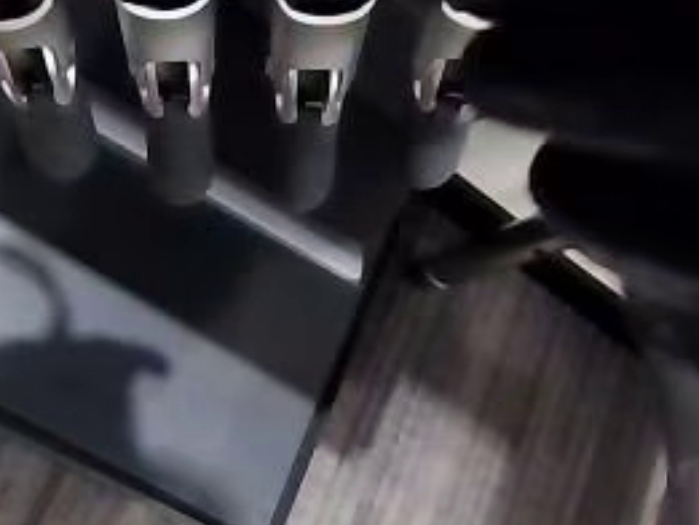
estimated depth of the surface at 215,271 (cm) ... 53.4
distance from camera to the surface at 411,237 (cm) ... 80.4
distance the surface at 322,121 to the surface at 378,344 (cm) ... 59.9
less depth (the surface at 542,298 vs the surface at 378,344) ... surface at 378,344
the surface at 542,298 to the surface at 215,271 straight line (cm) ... 45.0
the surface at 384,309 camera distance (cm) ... 77.2
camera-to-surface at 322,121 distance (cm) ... 17.0
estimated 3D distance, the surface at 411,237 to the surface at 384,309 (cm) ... 7.9
